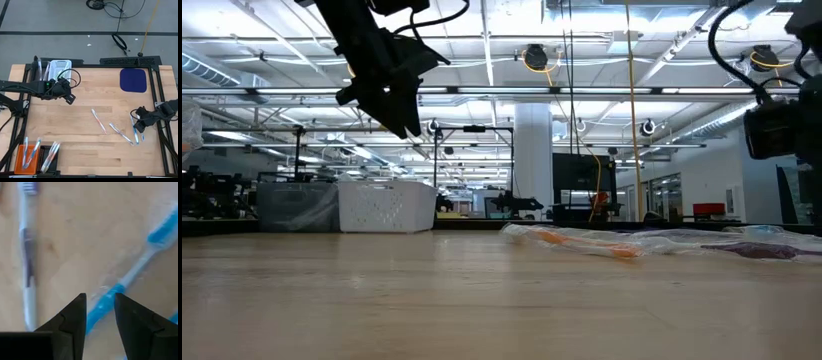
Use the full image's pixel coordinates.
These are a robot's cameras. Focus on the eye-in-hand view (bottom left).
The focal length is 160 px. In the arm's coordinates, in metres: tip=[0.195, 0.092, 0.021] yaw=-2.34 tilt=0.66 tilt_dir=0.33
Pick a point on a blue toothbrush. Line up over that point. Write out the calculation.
Blue toothbrush: at (142, 263)
Spot straight below the gripper: (111, 293)
Gap right in the image ≈ 0.022 m
Gap up in the image ≈ 0.023 m
Image right, in the arm's axes = (cos(yaw), sin(yaw)) = (cos(-2.34), sin(-2.34)) = (-0.696, -0.718)
Image up, in the arm's axes = (-sin(yaw), cos(yaw)) = (0.718, -0.696)
Move = gap right · image right + gap up · image up = 0.022 · (-0.696, -0.718) + 0.023 · (0.718, -0.696) = (0.001, -0.032) m
Target = tip + move = (0.195, 0.092) + (0.001, -0.032) = (0.196, 0.060) m
Distance to move = √(0.001² + (-0.032)²) = 0.032 m
Lined up to begin with (within 0.02 m)? 0.032 ≥ 0.02, so no
